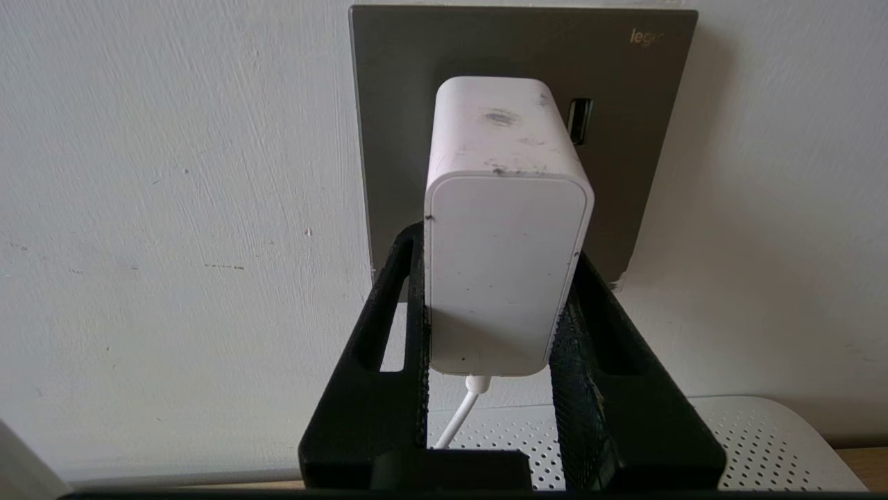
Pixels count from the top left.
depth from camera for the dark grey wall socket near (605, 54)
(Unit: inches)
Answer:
4.6
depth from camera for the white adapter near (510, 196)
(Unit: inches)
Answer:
3.3
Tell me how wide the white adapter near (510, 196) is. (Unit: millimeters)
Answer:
31
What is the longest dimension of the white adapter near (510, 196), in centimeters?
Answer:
7.5
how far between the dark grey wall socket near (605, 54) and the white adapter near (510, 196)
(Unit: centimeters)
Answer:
6.2
